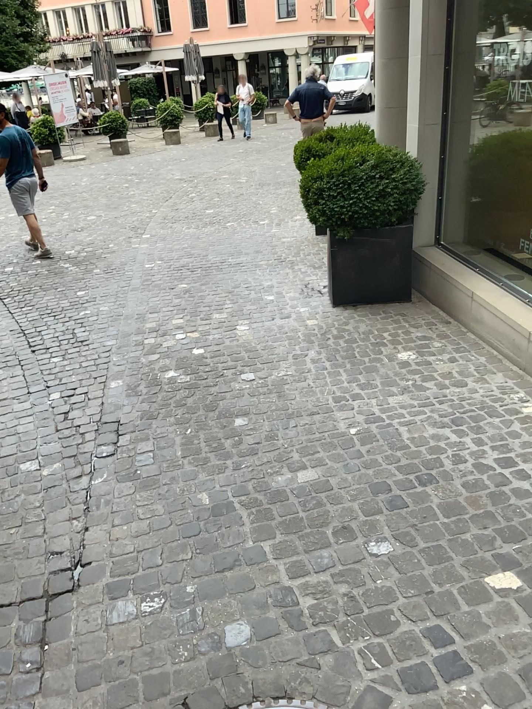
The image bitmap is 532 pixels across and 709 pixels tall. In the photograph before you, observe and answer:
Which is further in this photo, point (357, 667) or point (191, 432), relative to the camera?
point (191, 432)

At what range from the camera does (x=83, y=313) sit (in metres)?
4.89

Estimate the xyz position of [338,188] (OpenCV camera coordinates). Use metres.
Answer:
(0.51, -1.11, 4.16)

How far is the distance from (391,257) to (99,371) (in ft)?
7.40

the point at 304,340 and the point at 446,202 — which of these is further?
the point at 446,202

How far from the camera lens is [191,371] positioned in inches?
147

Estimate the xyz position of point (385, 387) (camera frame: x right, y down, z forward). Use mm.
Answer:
(663, 226, 3262)

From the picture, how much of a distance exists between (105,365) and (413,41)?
3.11m

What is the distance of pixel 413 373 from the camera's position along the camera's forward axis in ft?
11.1

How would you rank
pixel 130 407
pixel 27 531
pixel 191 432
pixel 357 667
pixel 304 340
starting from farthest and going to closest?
pixel 304 340 → pixel 130 407 → pixel 191 432 → pixel 27 531 → pixel 357 667

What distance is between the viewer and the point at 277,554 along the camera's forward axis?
85.4 inches

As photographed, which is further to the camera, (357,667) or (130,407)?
(130,407)

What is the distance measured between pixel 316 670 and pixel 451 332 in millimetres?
2665

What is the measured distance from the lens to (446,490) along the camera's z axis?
7.87 feet

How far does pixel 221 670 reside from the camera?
1753 mm

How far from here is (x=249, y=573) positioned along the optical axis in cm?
210

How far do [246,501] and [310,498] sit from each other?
27 centimetres

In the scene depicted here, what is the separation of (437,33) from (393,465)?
3.16 meters

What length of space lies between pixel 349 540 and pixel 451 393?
1.25 meters

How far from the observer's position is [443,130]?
442 centimetres

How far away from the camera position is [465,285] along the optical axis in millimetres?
3973

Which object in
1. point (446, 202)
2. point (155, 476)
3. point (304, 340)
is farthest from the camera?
point (446, 202)

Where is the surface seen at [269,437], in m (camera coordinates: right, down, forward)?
(0.02, 0.45, 2.92)
